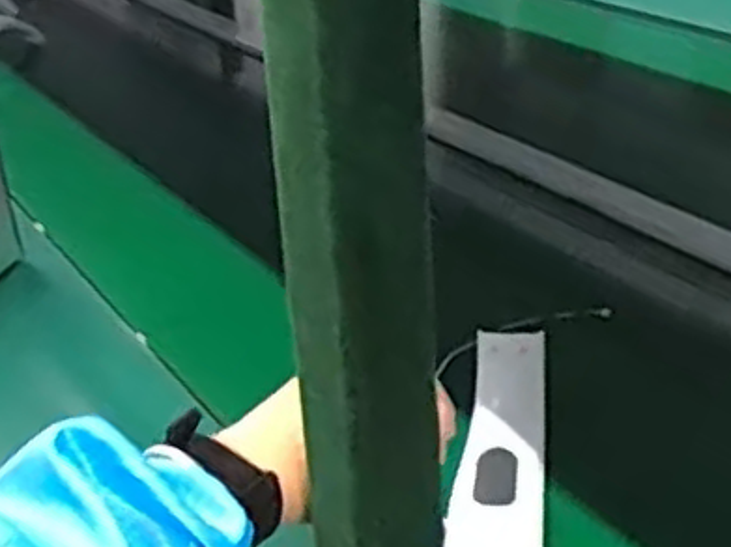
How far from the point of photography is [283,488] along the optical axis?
49.7cm

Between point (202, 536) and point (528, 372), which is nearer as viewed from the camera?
point (202, 536)

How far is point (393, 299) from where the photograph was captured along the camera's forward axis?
420 mm

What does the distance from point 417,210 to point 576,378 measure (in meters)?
0.307

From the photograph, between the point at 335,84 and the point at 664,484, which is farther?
the point at 664,484

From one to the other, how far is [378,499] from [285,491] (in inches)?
2.37

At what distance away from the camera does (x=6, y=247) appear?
2.868 ft

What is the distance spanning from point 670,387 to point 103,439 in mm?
393

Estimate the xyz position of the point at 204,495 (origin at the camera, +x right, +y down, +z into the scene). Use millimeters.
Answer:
(-65, 90, 450)

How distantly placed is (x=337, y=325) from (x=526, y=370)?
0.946ft

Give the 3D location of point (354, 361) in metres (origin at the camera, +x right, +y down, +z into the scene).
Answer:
(-0.005, 0.033, 0.425)

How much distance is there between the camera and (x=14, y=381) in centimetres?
82.2

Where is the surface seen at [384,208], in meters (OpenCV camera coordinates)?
(0.007, -0.024, 0.398)

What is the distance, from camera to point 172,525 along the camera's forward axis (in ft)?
1.407

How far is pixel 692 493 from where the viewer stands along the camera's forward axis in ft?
2.293

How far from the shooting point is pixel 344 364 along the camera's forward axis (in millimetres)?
426

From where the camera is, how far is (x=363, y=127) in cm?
38.2

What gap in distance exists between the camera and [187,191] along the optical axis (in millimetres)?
2033

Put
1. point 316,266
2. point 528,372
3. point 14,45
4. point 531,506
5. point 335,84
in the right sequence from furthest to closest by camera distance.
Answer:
1. point 14,45
2. point 528,372
3. point 531,506
4. point 316,266
5. point 335,84

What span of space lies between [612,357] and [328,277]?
332 mm

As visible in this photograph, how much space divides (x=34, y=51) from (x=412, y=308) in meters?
1.254

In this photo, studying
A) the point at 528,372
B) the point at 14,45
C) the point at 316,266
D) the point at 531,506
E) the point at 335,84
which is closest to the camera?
the point at 335,84
